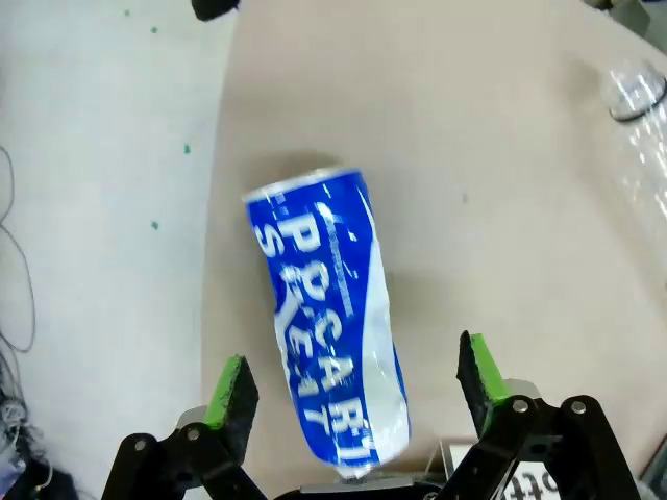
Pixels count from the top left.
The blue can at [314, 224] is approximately 4.9 cm in width.
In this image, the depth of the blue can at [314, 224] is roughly 14.0 cm.
